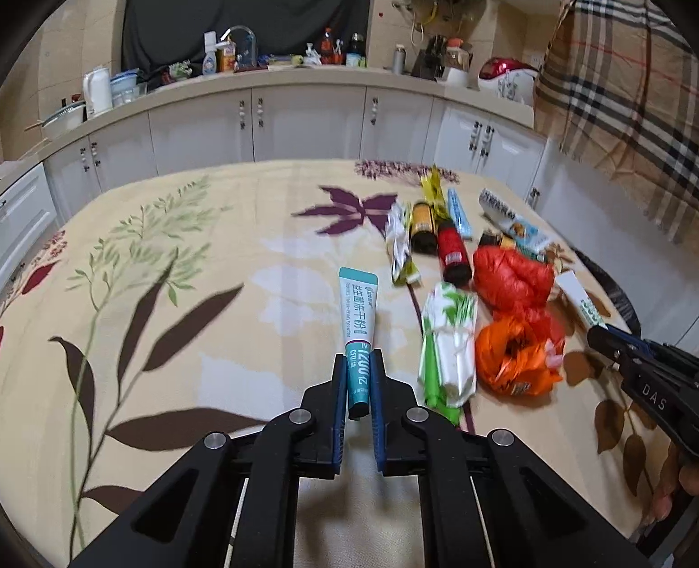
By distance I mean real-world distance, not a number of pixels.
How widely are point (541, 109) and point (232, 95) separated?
0.990m

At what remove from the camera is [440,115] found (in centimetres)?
98.8

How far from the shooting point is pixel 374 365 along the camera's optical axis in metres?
0.108

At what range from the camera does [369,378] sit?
0.107 metres

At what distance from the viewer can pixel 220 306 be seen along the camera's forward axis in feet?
0.568

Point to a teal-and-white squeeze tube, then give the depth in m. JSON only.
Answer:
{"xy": [359, 316], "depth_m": 0.134}

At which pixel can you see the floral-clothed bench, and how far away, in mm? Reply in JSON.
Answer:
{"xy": [174, 307], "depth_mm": 168}

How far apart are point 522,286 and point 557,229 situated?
619mm

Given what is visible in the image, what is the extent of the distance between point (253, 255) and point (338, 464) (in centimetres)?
18.5

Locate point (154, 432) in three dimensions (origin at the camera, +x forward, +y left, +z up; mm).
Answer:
(103, 104, -77)

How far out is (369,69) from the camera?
1.216 metres

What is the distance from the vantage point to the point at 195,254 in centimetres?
21.3

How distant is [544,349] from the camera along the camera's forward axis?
0.422ft

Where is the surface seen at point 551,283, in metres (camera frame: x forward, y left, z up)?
(0.151, -0.136, 0.002)

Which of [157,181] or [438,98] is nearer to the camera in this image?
[157,181]

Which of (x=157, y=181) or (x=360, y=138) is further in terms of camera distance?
(x=360, y=138)

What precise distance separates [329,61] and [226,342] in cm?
165.3

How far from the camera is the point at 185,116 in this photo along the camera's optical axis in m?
0.773

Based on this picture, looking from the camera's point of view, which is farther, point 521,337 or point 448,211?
point 448,211
